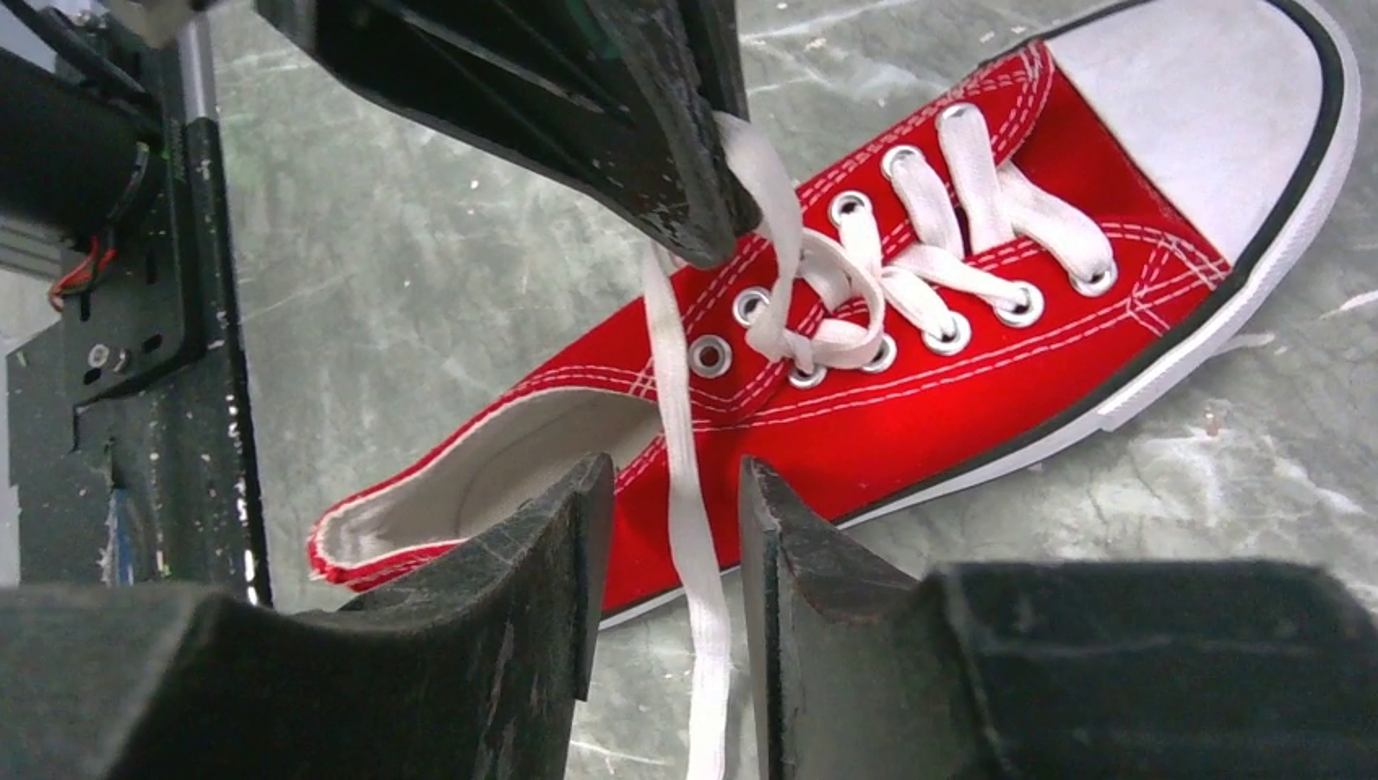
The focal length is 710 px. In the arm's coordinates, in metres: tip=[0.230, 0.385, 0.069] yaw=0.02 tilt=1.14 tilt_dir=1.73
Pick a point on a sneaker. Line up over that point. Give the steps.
Sneaker: at (1008, 366)
Where the gripper would land: (679, 477)
Gap right in the picture ≈ 0.069 m
Gap up in the picture ≈ 0.023 m
Picture right, in the arm's axes = (cos(yaw), sin(yaw)) = (cos(0.02), sin(0.02)) = (1.000, 0.020)
Picture up, in the arm's axes = (-sin(yaw), cos(yaw)) = (-0.020, 1.000)
Move = gap right × picture right + gap up × picture up = 0.069 × (1.000, 0.020) + 0.023 × (-0.020, 1.000) = (0.069, 0.024) m
Target = tip + move = (0.230, 0.385) + (0.069, 0.024) = (0.299, 0.409) m
Distance to move = √(0.069² + 0.024²) = 0.073 m
Lined up before moving (within 0.02 m)? 0.073 ≥ 0.02, so no
